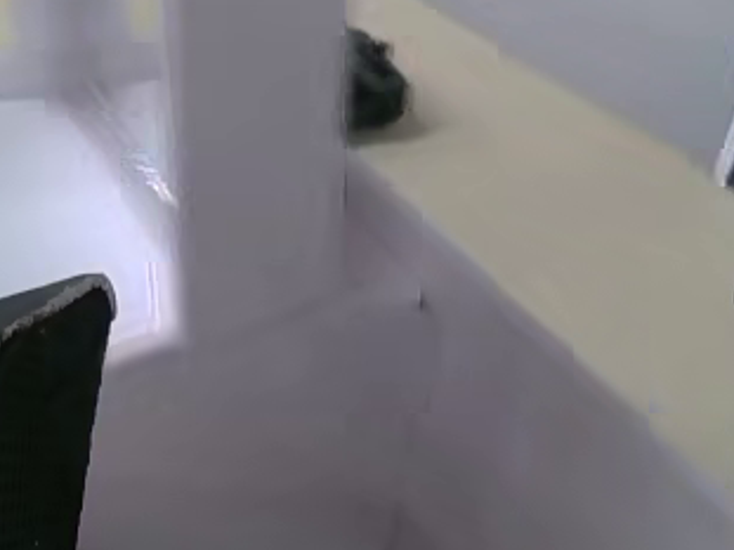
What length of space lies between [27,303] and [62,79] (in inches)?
9.95

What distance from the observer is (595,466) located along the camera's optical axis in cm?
20.2

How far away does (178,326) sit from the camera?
201mm

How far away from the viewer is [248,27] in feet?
0.571

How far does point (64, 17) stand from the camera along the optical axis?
312mm

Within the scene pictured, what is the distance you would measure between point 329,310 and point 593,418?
64 mm

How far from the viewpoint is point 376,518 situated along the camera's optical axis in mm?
274

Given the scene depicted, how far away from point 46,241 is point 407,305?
93 mm

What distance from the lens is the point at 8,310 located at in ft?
0.268

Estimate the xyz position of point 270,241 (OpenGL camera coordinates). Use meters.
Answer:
(-0.021, 0.007, -0.202)

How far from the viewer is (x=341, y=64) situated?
0.624 feet

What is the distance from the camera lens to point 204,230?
19.2 cm

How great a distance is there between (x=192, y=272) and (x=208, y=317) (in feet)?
0.041

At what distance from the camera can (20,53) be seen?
0.315 metres

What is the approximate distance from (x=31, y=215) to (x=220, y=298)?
0.074 m

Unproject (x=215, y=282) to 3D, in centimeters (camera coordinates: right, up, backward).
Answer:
(-3.2, -0.1, -20.0)

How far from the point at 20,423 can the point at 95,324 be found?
2.0 centimetres

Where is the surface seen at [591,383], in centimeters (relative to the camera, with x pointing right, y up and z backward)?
(4.7, -2.3, -19.9)
